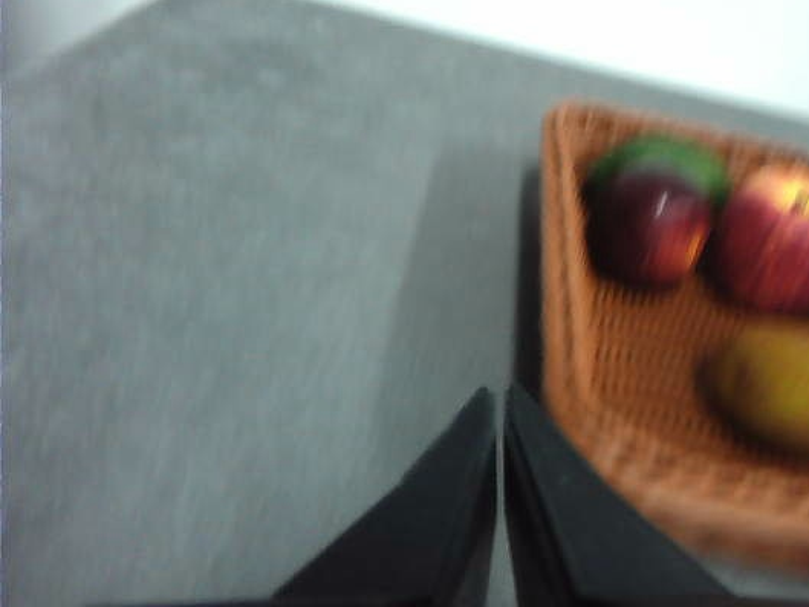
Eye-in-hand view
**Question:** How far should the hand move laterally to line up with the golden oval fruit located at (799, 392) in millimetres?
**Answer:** 114 millimeters right

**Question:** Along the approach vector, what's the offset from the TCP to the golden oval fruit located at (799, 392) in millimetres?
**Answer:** ~126 millimeters

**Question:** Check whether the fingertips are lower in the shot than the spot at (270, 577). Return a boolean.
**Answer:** false

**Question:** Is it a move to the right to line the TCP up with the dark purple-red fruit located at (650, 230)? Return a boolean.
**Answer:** true

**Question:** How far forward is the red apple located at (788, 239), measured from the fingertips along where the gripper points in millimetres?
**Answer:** ~225 millimeters

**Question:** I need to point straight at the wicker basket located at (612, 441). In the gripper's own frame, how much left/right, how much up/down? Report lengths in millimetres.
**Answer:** 34 millimeters right, then 64 millimeters down

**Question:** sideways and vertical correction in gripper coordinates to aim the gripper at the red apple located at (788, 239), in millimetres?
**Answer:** 144 millimeters right, then 52 millimeters down

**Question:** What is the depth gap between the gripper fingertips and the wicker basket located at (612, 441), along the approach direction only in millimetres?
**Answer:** ~77 millimeters

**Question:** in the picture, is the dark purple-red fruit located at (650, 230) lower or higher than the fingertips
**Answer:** higher

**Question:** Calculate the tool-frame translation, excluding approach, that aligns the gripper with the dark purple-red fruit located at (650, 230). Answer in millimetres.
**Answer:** 76 millimeters right, then 48 millimeters down

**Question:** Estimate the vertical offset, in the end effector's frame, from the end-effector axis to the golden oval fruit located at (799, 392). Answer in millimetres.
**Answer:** 78 millimeters down

